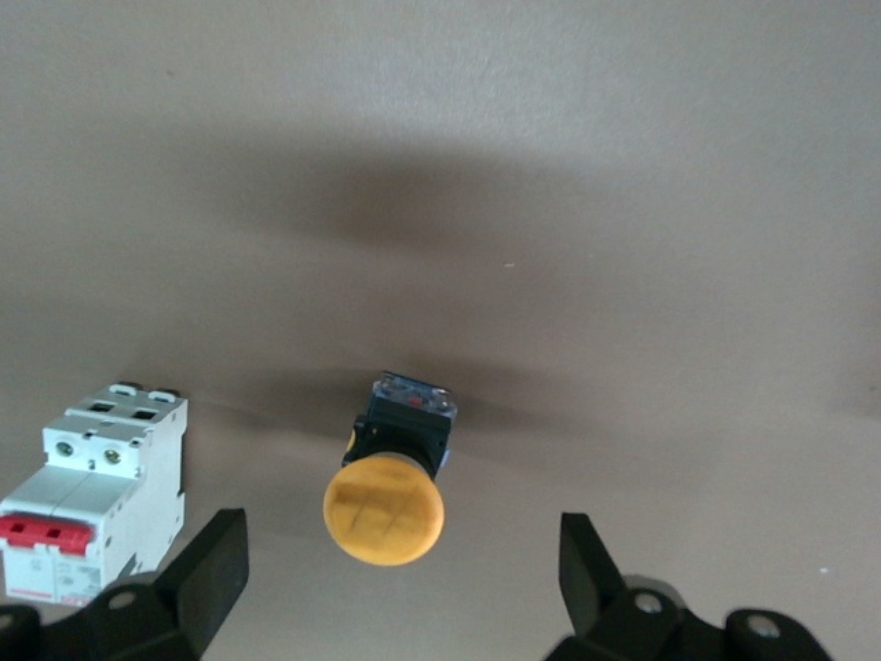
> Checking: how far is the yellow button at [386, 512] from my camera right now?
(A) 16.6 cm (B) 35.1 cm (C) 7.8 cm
A
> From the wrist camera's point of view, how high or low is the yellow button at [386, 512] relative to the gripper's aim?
up by 0.3 cm
